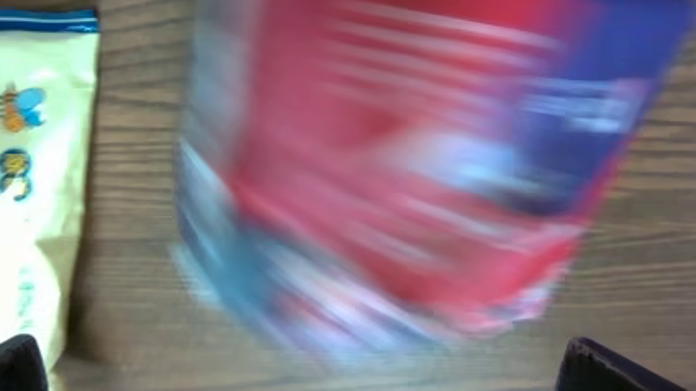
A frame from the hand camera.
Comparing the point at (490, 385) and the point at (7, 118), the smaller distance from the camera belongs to the point at (7, 118).
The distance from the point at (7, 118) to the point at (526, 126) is 19.0 cm.
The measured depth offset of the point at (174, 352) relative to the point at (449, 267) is 5.4 cm.
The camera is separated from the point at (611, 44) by 18.7 cm.
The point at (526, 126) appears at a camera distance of 19.6 cm.
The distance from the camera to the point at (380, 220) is 21.3 cm.
